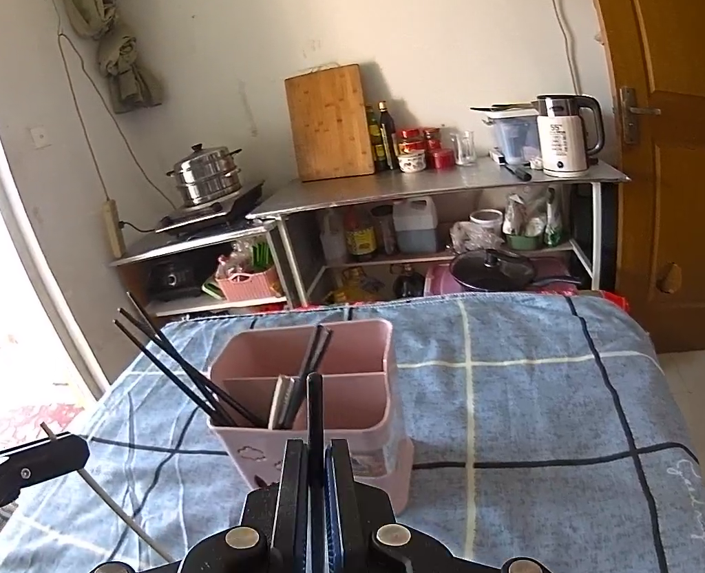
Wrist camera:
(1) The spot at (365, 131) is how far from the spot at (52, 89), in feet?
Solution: 4.1 ft
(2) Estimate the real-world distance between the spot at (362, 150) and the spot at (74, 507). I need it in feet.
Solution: 4.8 ft
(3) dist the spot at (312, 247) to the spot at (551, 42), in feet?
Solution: 4.2 ft
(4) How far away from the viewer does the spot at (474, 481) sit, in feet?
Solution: 1.1 ft
